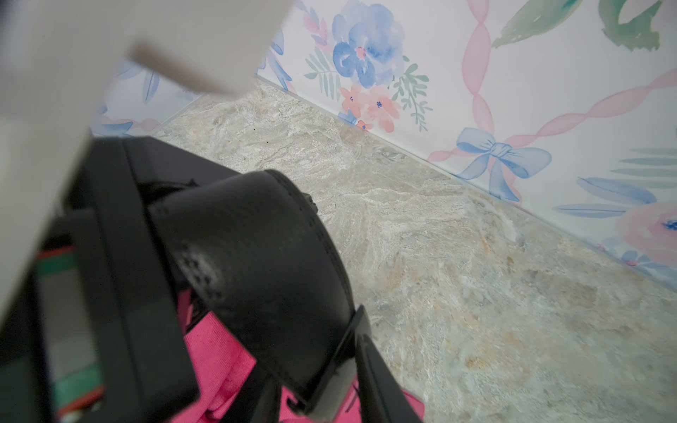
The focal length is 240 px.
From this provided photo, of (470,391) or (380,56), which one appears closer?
(470,391)

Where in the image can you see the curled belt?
(256, 249)

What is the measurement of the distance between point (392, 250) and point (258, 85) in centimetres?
51.7

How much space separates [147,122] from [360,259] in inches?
23.24

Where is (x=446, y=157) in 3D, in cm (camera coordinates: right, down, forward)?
(26.2, -10.8, 50.4)

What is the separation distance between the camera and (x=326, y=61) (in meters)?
0.52

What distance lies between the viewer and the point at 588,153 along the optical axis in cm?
36.5

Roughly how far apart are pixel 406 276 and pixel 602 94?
0.35 m

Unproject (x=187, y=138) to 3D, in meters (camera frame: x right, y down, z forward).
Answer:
(-0.305, -0.154, 0.530)

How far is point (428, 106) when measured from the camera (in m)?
0.46

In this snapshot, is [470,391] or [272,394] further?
[470,391]

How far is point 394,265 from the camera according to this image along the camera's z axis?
1.331 ft

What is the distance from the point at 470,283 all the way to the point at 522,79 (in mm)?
302

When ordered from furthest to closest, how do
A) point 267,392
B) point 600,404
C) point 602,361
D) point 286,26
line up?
point 286,26 → point 602,361 → point 600,404 → point 267,392

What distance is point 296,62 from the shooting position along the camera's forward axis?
1.848 ft

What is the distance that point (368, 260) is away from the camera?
40.7 centimetres

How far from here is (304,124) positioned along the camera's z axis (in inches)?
22.00

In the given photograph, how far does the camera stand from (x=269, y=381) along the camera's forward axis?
0.07 m
